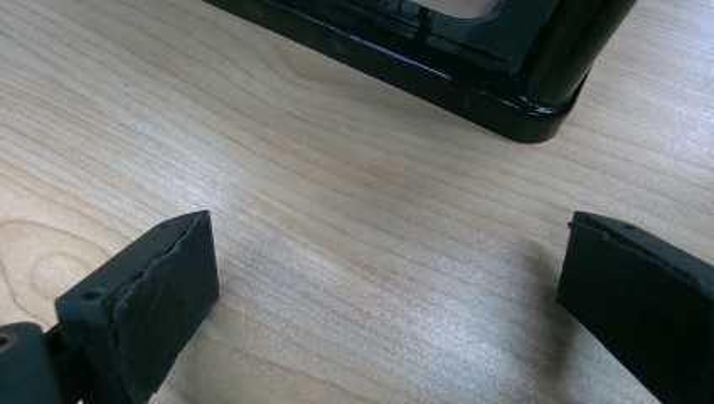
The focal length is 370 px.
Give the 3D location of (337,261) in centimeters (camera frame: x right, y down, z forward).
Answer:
(-0.5, 1.6, 10.0)

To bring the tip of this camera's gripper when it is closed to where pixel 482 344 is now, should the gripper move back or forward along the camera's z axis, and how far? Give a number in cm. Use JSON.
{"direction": "back", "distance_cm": 2.2}

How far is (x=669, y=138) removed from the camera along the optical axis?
117 mm

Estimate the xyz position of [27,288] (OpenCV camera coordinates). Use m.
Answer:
(-0.090, 0.024, 0.099)

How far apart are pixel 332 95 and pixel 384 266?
0.208ft

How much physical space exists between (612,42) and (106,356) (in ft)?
0.59

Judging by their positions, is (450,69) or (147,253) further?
(450,69)

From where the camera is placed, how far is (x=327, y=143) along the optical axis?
118 millimetres

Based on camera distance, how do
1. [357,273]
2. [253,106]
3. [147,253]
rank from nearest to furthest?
[147,253] → [357,273] → [253,106]

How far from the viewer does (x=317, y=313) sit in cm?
9.4

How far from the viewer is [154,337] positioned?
62mm

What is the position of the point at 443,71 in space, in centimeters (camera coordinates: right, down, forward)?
(2.7, -4.1, 11.5)

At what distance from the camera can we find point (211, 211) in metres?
0.11

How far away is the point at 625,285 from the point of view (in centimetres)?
6.8

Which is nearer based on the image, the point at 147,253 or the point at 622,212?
the point at 147,253

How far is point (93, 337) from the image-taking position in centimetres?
5.2

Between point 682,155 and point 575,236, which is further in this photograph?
point 682,155

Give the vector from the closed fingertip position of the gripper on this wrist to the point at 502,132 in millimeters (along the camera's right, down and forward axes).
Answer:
(38, -29, 5)

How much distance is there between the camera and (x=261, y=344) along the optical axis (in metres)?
0.09

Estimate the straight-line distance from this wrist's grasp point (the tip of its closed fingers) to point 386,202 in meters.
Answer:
0.007

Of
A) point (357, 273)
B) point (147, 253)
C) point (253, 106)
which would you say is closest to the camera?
point (147, 253)

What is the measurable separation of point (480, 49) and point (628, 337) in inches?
3.55

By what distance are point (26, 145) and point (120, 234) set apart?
0.05 metres

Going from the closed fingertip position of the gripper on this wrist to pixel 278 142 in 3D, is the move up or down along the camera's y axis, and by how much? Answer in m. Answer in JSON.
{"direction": "up", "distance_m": 0.026}

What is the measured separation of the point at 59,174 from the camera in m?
0.12

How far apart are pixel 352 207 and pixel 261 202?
27 mm

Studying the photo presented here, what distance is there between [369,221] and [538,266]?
1.87 inches
